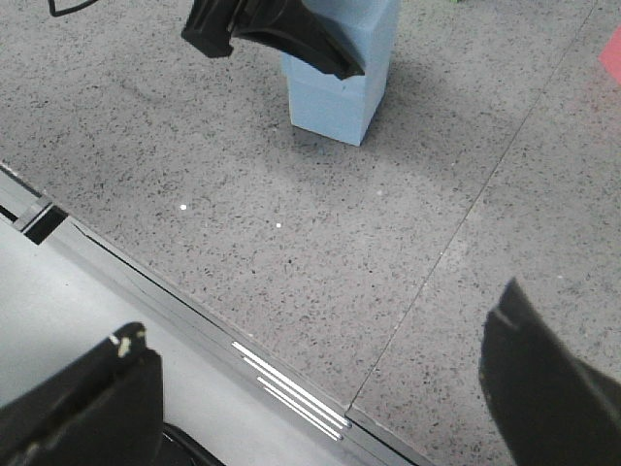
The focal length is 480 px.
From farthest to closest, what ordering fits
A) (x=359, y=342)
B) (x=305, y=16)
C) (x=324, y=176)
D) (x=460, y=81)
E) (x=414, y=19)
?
(x=414, y=19) > (x=460, y=81) > (x=324, y=176) > (x=359, y=342) > (x=305, y=16)

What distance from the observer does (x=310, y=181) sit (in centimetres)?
36.5

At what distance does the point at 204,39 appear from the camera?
23.8 cm

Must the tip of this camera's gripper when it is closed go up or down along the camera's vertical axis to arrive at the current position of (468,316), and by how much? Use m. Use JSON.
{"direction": "down", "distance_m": 0.030}

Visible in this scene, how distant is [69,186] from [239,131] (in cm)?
13.6

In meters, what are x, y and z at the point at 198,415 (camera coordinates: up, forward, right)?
(-0.405, 1.008, -0.228)

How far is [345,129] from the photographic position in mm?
364

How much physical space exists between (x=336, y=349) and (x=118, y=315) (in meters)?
0.918

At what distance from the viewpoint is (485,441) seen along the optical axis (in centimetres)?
28.0

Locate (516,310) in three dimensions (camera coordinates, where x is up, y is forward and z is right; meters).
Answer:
(-0.058, 0.315, 0.137)

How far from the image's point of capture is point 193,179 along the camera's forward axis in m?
0.367

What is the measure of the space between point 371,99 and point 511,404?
0.280 meters

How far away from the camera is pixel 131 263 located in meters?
0.351

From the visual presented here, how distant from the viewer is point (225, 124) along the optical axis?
1.282 feet

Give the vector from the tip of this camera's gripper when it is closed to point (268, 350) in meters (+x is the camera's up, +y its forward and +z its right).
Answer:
(-0.051, 0.191, -0.028)

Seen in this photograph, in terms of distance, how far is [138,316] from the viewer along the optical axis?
43.10 inches

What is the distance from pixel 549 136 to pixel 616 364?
17.5cm

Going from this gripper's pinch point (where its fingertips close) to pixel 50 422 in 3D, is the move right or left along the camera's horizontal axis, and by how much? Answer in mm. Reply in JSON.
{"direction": "left", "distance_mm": 42}

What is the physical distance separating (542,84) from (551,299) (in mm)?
190

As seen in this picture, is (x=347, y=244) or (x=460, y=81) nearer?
(x=347, y=244)

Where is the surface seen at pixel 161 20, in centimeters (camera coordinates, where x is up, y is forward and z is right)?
(18.6, 44.7, -13.5)

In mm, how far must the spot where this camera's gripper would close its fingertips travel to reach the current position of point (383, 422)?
195

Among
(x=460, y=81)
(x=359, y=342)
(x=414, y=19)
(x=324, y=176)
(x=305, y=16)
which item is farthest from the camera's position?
(x=414, y=19)

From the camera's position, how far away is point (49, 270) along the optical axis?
1.147m

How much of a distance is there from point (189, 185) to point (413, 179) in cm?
17.1

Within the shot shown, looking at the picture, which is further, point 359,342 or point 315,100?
point 315,100

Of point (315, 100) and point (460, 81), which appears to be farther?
point (460, 81)
